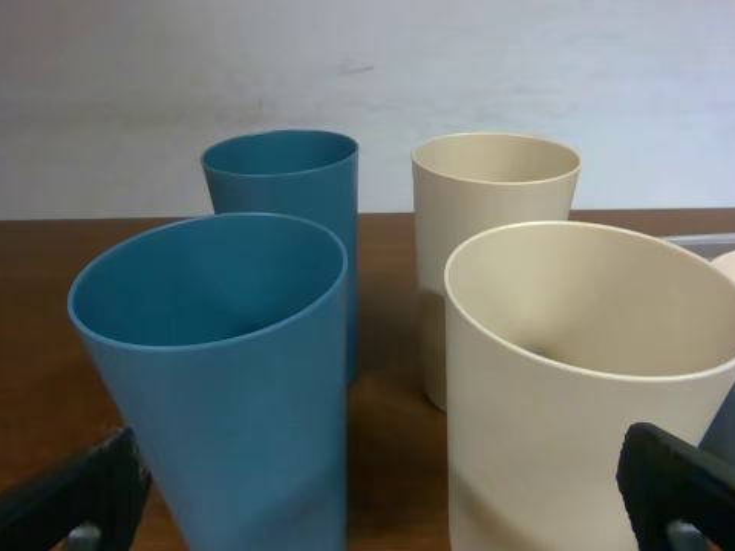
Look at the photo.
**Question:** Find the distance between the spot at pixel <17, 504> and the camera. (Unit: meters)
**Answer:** Looks like 0.067 m.

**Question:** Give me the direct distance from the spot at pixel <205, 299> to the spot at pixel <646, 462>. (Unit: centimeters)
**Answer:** That's roughly 17.3 cm.

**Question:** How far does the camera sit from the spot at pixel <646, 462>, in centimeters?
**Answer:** I'd say 8.4 cm.

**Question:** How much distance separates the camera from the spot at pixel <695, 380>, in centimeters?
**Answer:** 11.2 cm.

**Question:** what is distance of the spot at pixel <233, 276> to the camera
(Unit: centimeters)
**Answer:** Roughly 20.9 cm.

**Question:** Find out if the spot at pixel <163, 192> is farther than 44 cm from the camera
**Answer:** yes

